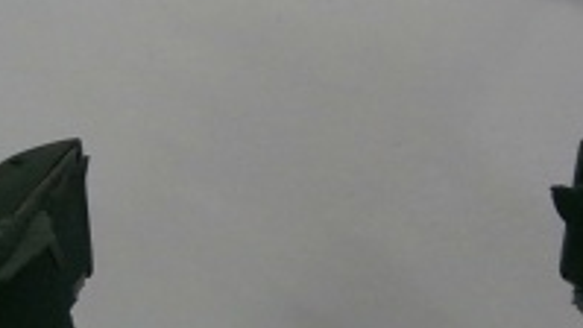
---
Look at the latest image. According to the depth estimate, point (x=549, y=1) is 0.214 metres from the camera.
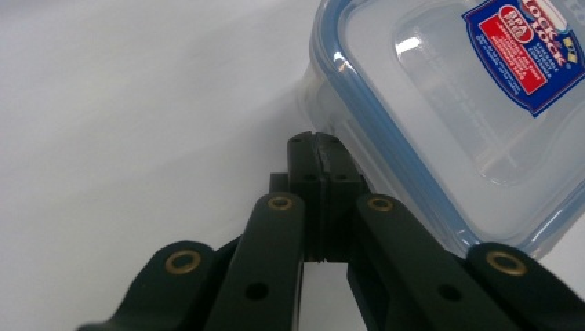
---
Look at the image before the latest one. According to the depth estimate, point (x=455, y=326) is 0.161 metres from the camera.
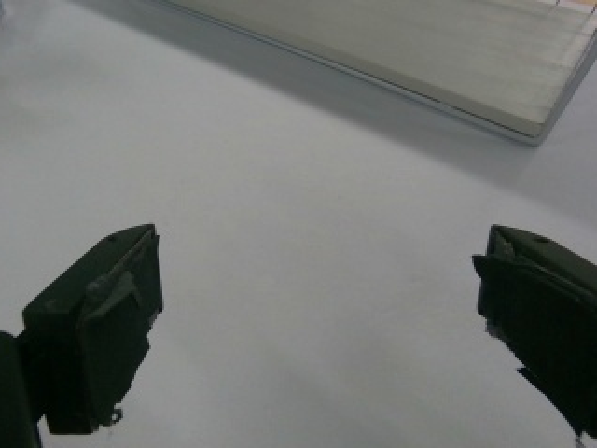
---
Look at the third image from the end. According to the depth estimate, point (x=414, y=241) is 0.172 metres from the camera.
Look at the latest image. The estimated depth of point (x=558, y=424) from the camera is 0.159 metres.
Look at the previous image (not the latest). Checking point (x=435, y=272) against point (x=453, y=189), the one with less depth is point (x=435, y=272).
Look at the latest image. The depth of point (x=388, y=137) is 0.253 metres.
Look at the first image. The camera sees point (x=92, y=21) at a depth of 0.211 metres.
